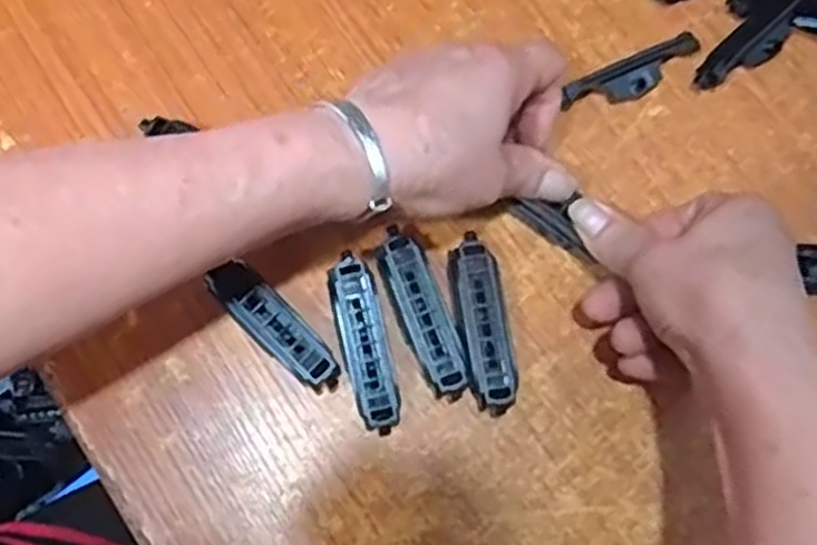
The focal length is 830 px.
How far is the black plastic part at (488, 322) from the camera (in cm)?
39.1
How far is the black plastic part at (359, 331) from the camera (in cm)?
38.7
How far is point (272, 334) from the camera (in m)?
0.378
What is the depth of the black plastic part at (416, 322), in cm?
39.1
